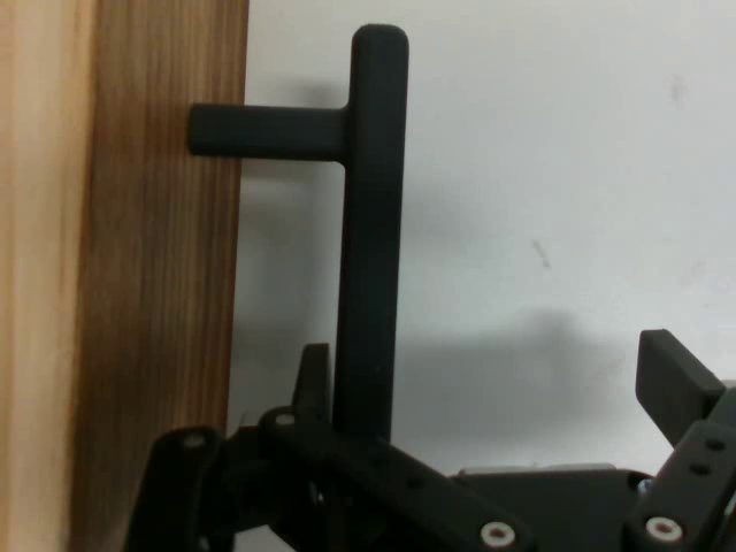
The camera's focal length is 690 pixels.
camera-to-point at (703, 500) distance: 10 centimeters.
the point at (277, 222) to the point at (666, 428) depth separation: 7 centimeters.
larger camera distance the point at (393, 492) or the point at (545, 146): The point at (545, 146).
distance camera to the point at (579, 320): 23 centimeters.
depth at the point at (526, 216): 23 centimeters.
